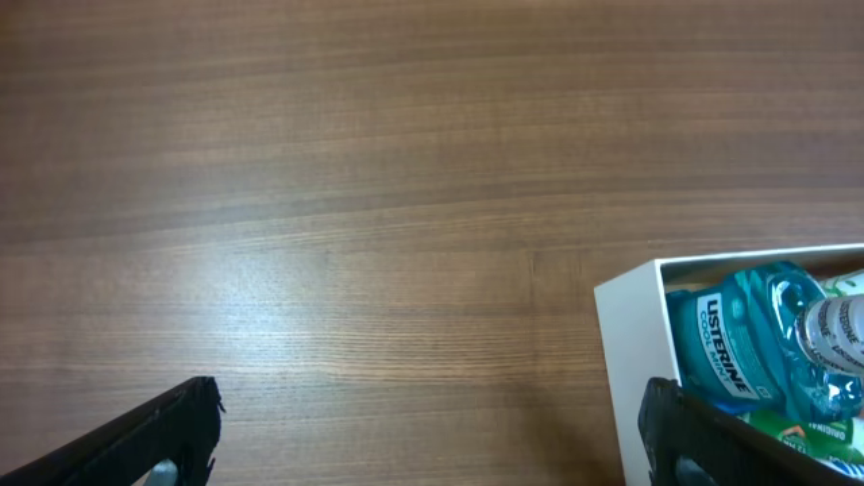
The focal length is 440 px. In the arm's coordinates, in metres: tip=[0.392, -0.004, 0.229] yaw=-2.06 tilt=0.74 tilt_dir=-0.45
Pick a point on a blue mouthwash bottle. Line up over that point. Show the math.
Blue mouthwash bottle: at (770, 338)
Going straight down, the gripper lands at: (441, 381)
Gap right in the picture ≈ 0.156 m
Gap up in the picture ≈ 0.023 m
Picture right, in the arm's axes = (cos(yaw), sin(yaw)) = (cos(-2.06), sin(-2.06)) = (-0.470, -0.883)
Picture up, in the arm's axes = (-sin(yaw), cos(yaw)) = (0.883, -0.470)
Move = gap right × picture right + gap up × picture up = 0.156 × (-0.470, -0.883) + 0.023 × (0.883, -0.470) = (-0.053, -0.149) m
Target = tip + move = (0.392, -0.004) + (-0.053, -0.149) = (0.339, -0.153) m
Length of the move = √((-0.053)² + (-0.149)²) = 0.158 m
Lined up before the move (within 0.02 m)? 0.158 ≥ 0.02, so no
